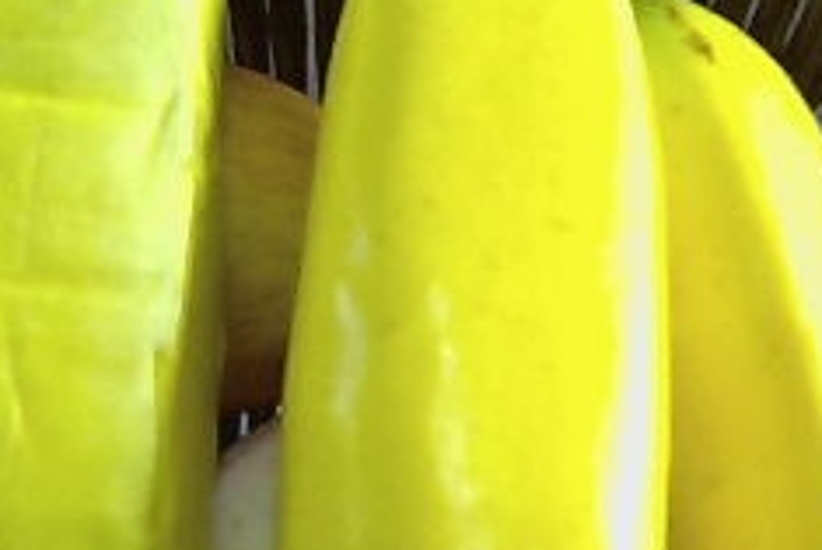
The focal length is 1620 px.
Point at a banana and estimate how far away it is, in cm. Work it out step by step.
Pixel: (473, 404)
Opposite edges: (286, 432), (660, 453)
Span in the image = sqrt((660 - 286)^2 + (453 - 432)^2) = 375 px
Actual span ≈ 3.7 cm
Depth = focal length * actual span / span in the image = 1620 * 3.7 / 375 = 16.0 cm
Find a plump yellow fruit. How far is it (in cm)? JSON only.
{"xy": [54, 352], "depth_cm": 17.7}
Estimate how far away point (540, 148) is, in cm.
16.8
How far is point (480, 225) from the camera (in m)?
0.164
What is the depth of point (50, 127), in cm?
18.7
